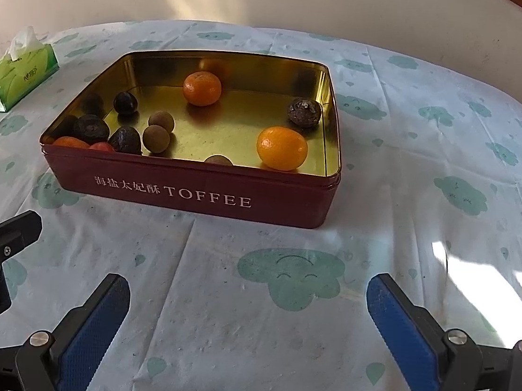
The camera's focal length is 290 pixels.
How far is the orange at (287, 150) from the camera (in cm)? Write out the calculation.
Real size ≈ 4.0 cm
Edges: (256, 142), (306, 155)
Apparent size = √((306 - 256)² + (155 - 142)²) = 52 px
Distance from the camera = focal length × real size / apparent size = 290 × 4.0 / 52 = 22.3 cm
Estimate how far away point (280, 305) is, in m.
0.17
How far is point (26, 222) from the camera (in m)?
0.12
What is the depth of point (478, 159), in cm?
26.7
